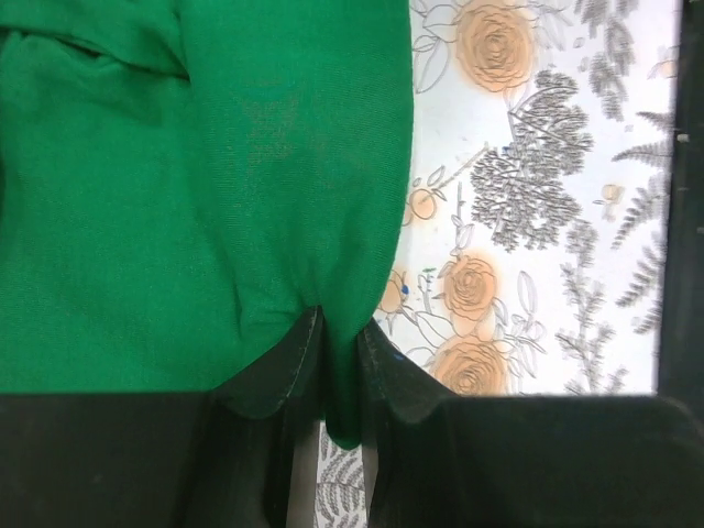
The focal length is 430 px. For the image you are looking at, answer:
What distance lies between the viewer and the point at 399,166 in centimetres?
13.2

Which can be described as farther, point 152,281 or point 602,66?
point 602,66

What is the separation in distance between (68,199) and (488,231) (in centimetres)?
16.0

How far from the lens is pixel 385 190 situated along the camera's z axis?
0.430 feet

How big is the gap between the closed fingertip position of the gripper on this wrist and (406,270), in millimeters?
44

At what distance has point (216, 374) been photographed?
5.73 inches

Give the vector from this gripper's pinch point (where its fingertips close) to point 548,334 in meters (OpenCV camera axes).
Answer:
(0.098, 0.014, 0.053)

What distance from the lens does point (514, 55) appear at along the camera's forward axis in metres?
0.189

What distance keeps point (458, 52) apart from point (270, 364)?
0.156 metres

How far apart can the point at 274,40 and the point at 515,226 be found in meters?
0.129

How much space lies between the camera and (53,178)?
0.432ft

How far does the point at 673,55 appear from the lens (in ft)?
0.714

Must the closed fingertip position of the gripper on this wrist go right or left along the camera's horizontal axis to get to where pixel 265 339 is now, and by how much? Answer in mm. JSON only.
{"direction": "left", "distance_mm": 24}

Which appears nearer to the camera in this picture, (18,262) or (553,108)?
(18,262)

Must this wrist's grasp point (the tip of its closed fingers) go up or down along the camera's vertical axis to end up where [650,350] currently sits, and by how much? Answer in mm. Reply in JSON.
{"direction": "down", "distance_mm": 25}

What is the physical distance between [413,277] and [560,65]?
0.122 metres

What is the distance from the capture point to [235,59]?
0.125 m

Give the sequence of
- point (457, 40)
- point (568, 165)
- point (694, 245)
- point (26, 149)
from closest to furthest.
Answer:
point (26, 149)
point (457, 40)
point (568, 165)
point (694, 245)

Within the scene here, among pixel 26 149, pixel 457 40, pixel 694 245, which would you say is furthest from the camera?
pixel 694 245

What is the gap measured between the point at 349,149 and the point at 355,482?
13.3 cm

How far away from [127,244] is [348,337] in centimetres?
7.8

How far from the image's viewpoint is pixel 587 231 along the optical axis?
0.207m

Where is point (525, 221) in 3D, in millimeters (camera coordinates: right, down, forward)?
(83, -21, 196)

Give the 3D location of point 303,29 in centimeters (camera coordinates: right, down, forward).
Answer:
(-1.2, -6.9, 12.4)

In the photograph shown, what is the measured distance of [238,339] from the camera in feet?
0.481

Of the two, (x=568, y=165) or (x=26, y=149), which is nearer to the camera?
(x=26, y=149)

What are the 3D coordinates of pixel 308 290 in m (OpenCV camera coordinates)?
(-0.011, 0.007, 0.136)
